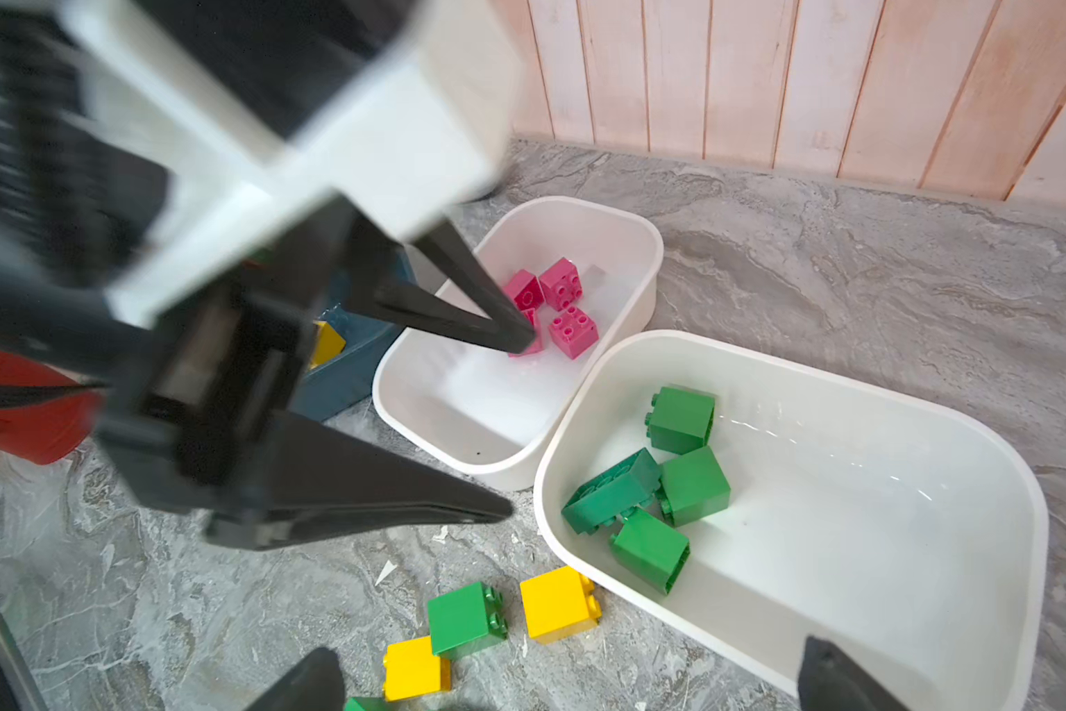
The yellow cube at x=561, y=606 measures 43mm across.
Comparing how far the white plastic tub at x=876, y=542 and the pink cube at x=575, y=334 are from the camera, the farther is the pink cube.
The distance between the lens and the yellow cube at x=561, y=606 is 284mm.
